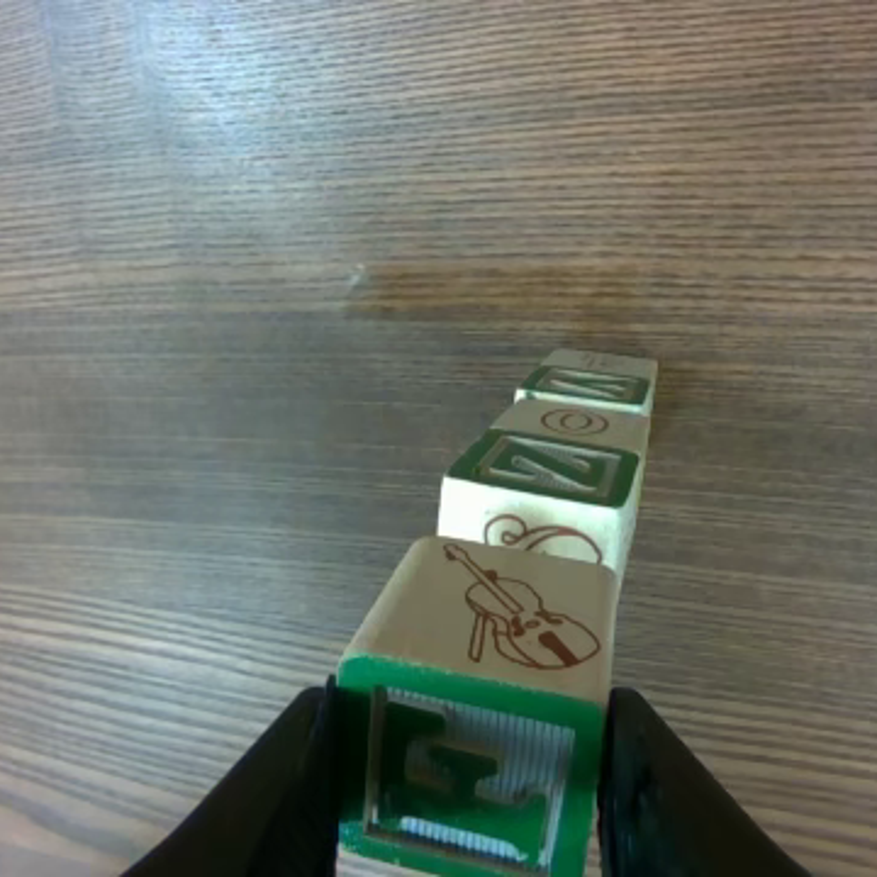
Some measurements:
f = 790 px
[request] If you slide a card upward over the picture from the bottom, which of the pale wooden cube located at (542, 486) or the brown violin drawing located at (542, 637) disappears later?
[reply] the pale wooden cube
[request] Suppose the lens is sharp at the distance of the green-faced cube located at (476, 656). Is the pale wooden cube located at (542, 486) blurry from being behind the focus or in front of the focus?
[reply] behind the focus
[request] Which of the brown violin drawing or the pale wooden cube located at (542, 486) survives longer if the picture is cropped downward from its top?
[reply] the brown violin drawing
